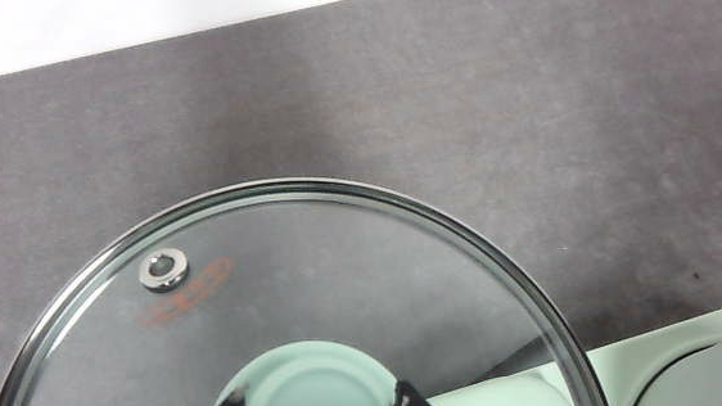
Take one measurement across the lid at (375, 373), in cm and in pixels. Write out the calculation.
True size ≈ 14.6 cm
Endpoints: (7, 380), (590, 369)
Size in pixels = √((590 − 7)² + (380 − 369)²) = 583 px
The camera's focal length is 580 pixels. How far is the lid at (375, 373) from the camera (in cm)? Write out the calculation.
Depth = focal length × true size / size in pixels = 580 × 14.6 / 583 = 14.5 cm
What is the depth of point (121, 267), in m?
0.152
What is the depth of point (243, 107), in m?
0.424
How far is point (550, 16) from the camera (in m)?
0.457
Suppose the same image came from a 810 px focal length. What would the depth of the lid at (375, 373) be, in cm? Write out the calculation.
Depth = focal length × true size / size in pixels = 810 × 14.6 / 583 = 20.3 cm
